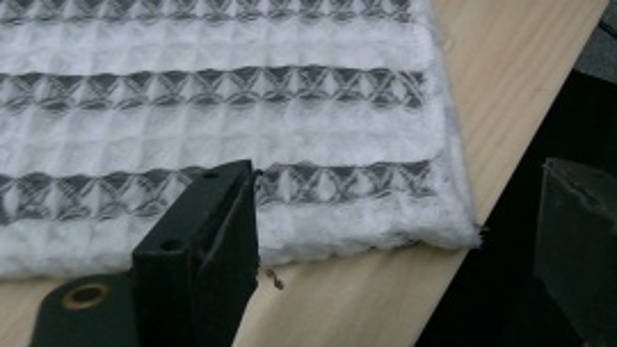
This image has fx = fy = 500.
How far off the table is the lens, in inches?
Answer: About 5 inches
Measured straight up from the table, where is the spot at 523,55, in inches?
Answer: About 0 inches
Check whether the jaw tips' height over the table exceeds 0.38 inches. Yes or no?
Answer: Yes
